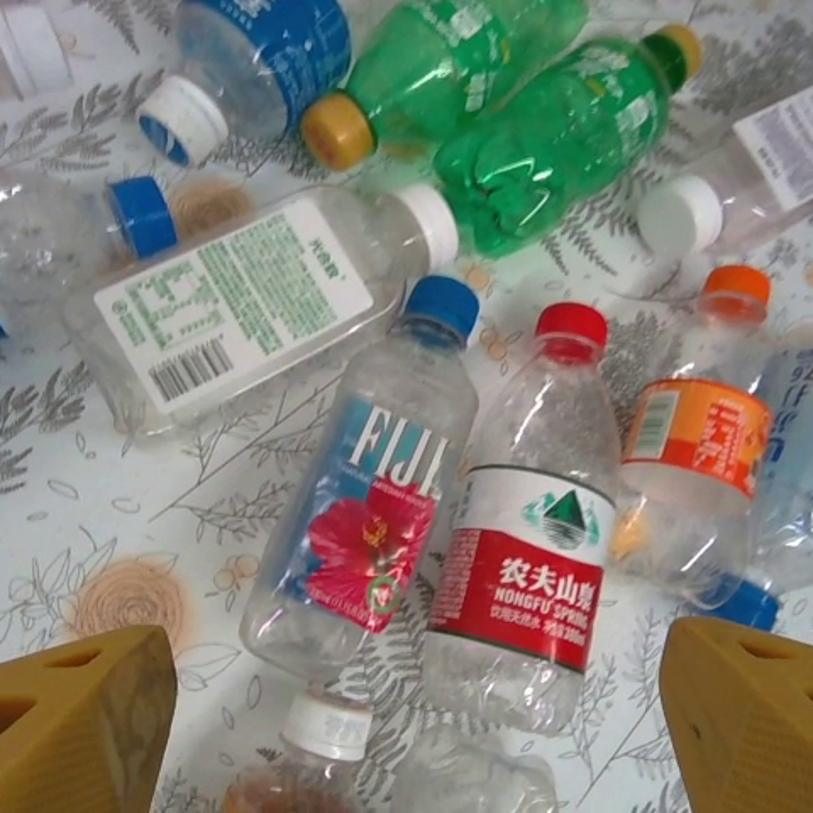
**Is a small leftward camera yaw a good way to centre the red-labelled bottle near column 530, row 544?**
no

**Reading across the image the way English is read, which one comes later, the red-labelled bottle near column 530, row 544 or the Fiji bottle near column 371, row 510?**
the red-labelled bottle

